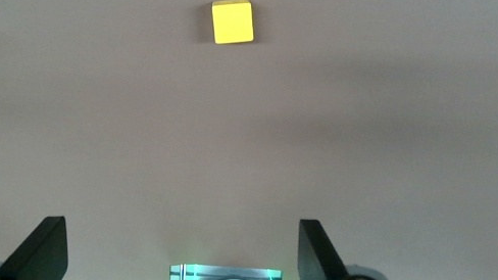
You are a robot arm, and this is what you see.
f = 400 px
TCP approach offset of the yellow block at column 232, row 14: 35 centimeters
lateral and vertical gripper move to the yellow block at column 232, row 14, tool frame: Right 4 centimeters, up 11 centimeters
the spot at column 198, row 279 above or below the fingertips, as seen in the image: Below
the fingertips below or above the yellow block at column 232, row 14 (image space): Below
